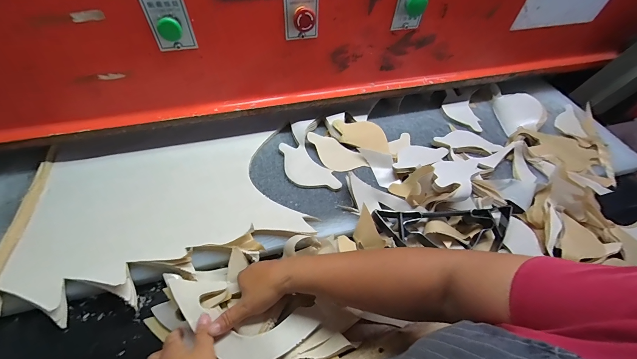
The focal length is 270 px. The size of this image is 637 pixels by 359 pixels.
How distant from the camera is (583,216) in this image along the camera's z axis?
0.531 meters

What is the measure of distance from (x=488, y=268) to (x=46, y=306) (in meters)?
0.581

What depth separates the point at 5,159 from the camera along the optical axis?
553 mm

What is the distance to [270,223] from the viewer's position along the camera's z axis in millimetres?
521

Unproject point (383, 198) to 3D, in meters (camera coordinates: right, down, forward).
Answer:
(0.129, 0.038, 0.536)

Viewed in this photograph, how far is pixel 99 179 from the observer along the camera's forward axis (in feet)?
1.834

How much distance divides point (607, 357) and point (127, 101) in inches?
26.43

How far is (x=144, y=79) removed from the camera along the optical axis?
1.585 feet

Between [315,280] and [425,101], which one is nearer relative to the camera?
[315,280]

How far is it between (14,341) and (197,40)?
21.88 inches

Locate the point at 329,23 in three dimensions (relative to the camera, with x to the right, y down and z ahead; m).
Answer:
(0.020, -0.285, 0.496)

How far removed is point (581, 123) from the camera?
2.212ft

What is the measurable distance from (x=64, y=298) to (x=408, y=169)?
2.097 feet

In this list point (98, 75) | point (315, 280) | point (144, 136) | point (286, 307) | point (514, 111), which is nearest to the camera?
point (315, 280)

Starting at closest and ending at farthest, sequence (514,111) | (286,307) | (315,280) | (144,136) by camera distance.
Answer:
1. (315,280)
2. (286,307)
3. (144,136)
4. (514,111)

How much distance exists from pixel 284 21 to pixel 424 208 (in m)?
0.430

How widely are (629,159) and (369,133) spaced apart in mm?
612

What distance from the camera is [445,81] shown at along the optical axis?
0.662m

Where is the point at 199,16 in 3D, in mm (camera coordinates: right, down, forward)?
(-190, -258, 431)

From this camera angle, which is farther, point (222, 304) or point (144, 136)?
point (144, 136)

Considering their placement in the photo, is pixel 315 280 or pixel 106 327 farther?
pixel 106 327

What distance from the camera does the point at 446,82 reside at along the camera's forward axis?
2.175ft

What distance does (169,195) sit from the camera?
1.855 feet
